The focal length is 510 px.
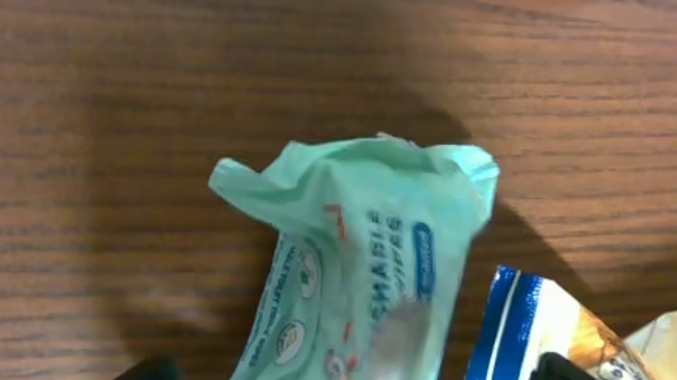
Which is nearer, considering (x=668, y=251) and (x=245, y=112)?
(x=245, y=112)

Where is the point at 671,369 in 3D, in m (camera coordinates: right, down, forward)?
(0.092, 0.049, 0.134)

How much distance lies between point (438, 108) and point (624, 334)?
9.7cm

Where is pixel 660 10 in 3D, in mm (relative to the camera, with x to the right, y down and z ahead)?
(110, -61, 170)

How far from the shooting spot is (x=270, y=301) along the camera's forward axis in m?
0.131

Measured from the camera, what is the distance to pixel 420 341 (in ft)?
0.304

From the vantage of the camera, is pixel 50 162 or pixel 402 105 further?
pixel 402 105

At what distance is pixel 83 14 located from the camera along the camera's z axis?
13.2 cm

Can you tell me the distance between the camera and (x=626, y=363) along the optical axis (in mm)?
117

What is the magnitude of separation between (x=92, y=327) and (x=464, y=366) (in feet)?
0.341

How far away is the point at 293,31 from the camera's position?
14.3 centimetres

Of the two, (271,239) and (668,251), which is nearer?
(271,239)

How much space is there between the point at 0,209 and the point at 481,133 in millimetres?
132

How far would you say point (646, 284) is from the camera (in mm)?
164

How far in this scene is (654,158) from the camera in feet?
0.548

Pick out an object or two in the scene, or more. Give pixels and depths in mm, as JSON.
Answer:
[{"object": "green wipes pack", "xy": [347, 298], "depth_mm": 100}]

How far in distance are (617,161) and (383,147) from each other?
10.1 centimetres

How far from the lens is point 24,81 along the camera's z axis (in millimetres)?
128
